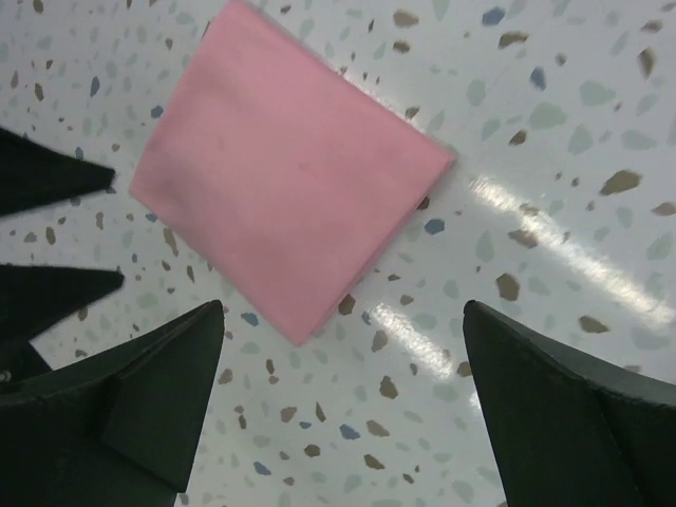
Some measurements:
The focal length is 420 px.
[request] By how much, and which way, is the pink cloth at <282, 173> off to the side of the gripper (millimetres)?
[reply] I'd say 54 millimetres to the left.
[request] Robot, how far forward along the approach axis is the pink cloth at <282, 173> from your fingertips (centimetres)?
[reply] 20.6 centimetres more.
